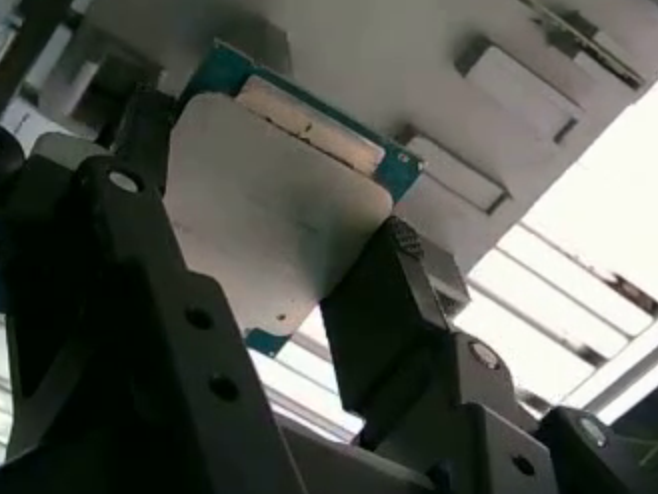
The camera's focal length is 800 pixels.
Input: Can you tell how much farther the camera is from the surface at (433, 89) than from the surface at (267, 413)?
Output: 267mm.
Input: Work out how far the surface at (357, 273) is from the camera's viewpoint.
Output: 154mm.
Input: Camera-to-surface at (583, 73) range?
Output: 351mm.
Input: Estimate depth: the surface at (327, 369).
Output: 431mm.
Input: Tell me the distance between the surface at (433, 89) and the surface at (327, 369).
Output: 163mm.
